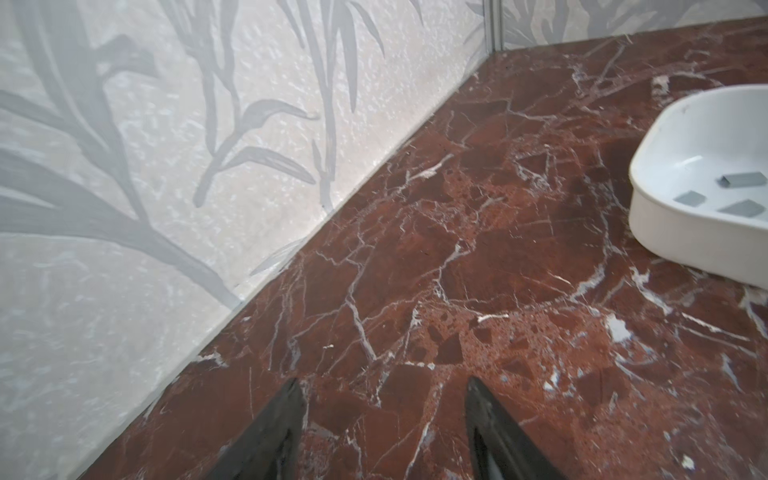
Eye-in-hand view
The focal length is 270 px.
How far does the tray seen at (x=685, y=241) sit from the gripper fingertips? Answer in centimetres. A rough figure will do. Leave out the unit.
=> 26
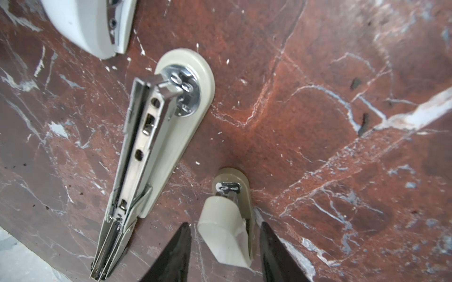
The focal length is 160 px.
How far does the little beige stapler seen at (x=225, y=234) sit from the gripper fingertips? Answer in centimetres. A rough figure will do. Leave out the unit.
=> 1
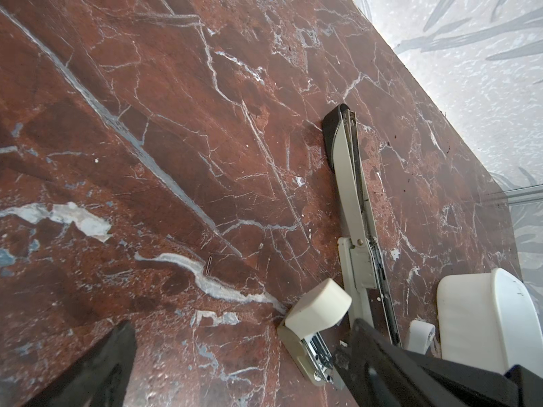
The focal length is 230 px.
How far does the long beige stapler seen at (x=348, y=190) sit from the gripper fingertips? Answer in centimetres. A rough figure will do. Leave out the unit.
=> 19
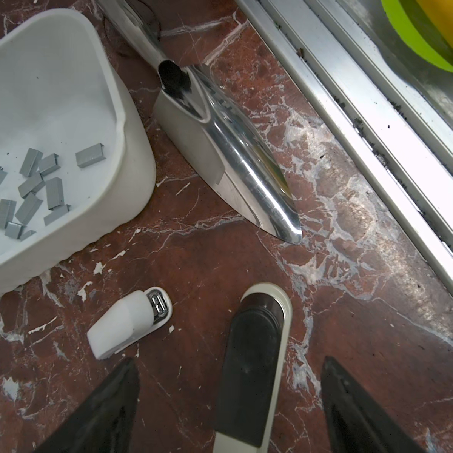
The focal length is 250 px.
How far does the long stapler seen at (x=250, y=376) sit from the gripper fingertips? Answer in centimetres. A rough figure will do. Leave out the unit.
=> 4
